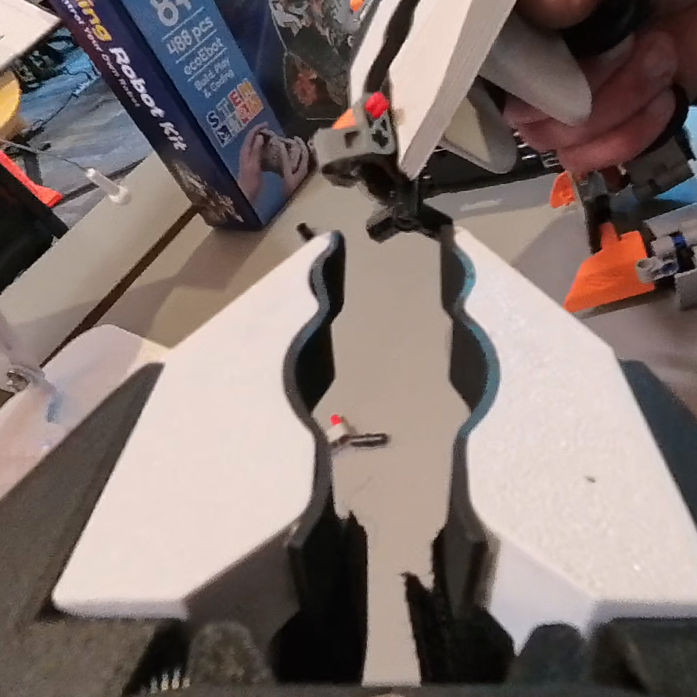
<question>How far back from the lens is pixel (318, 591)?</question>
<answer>~24 centimeters</answer>
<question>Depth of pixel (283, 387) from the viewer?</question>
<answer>~9 centimeters</answer>
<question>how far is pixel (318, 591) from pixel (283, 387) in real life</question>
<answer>~17 centimeters</answer>
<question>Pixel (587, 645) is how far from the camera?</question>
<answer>~6 centimeters</answer>
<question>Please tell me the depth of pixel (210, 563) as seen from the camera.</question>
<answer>~7 centimeters</answer>
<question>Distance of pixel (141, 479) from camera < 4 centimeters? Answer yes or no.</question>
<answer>no</answer>
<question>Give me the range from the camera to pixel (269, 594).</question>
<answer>~7 centimeters</answer>
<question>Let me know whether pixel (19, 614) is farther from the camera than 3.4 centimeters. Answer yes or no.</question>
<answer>yes</answer>
